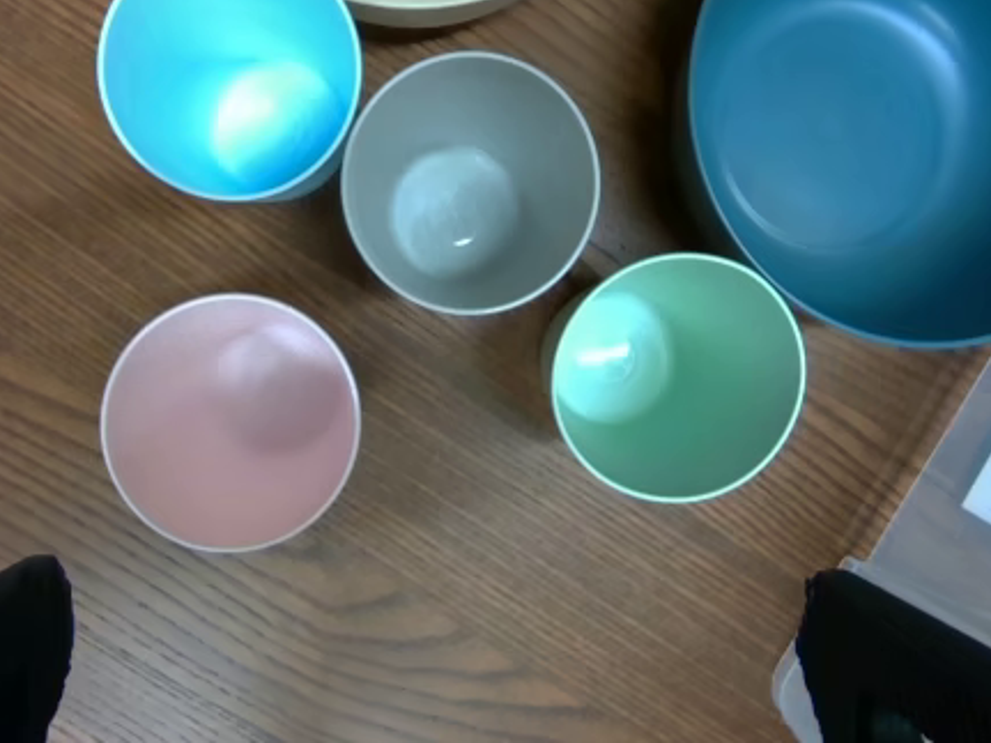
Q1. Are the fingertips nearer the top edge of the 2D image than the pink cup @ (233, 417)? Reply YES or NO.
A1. NO.

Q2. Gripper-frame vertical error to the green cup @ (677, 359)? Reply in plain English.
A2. Move the gripper 2.8 inches down.

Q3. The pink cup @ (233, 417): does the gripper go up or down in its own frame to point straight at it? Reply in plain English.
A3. The gripper should go down.

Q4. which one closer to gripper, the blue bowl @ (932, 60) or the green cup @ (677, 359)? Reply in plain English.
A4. Should be the green cup.

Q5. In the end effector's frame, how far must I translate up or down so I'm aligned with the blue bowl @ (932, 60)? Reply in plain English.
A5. You'd move 1.5 inches up.

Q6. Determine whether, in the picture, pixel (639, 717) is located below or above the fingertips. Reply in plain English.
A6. In the picture, pixel (639, 717) is below the fingertips.

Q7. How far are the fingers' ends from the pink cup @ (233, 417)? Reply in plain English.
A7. Something like 8.5 inches.

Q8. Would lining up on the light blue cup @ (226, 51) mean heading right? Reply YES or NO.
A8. NO

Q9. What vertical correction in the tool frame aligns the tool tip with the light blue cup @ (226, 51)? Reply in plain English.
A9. 1.7 inches up relative to the gripper axis.

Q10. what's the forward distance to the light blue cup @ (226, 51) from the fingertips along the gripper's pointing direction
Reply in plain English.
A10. About 8.8 inches along the axis.

